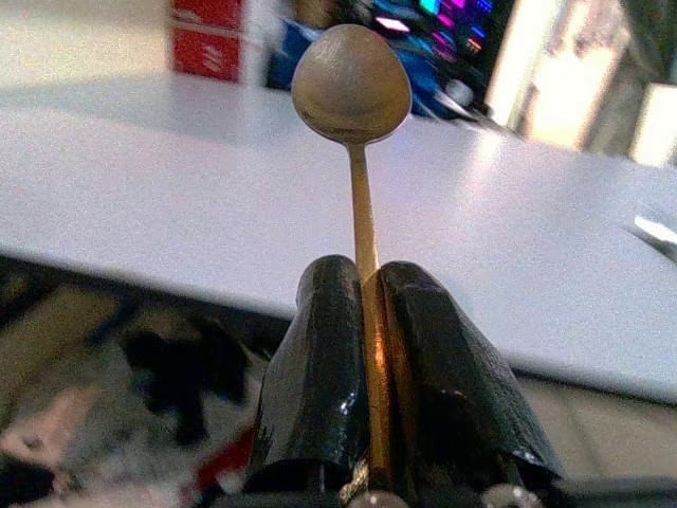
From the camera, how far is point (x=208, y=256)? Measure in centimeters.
From the lens, point (x=208, y=256) is about 22.9 cm away.

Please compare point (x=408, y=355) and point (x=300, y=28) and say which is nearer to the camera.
From the camera's viewpoint, the closer of point (x=408, y=355) and point (x=300, y=28) is point (x=408, y=355).

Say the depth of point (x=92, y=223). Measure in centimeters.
Looking through the camera, point (x=92, y=223) is about 24.3 cm away.

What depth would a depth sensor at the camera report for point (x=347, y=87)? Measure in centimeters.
Measured from the camera, point (x=347, y=87) is 13.2 cm away.

